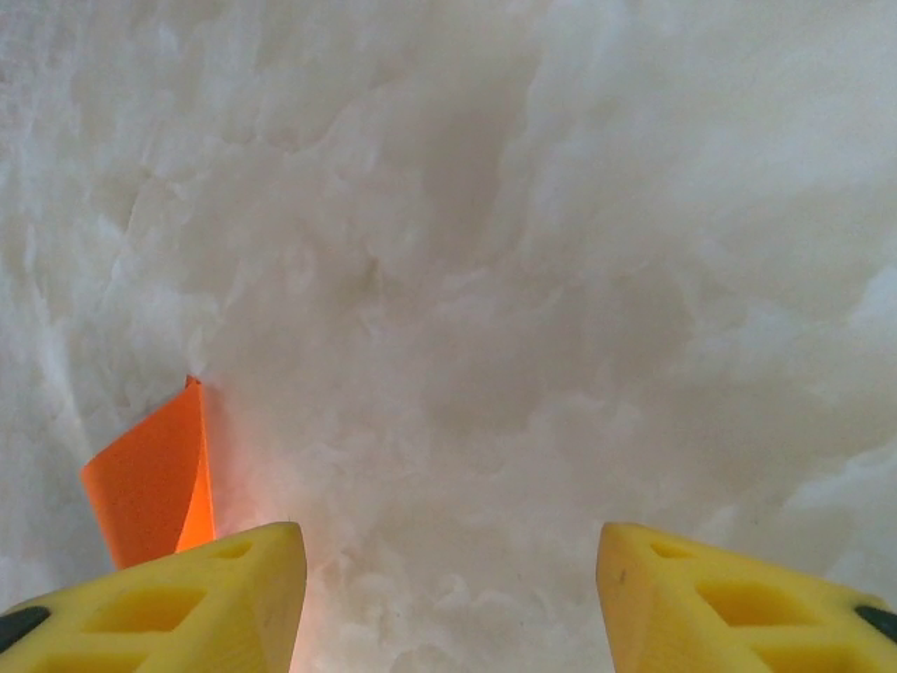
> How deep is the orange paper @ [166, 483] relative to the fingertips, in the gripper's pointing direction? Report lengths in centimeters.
The orange paper @ [166, 483]: 9.0 centimeters.
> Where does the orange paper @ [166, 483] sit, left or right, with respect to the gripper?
Left.
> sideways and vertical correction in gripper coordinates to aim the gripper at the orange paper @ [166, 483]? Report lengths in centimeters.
The gripper should go 10.4 centimeters left and 6.1 centimeters down.
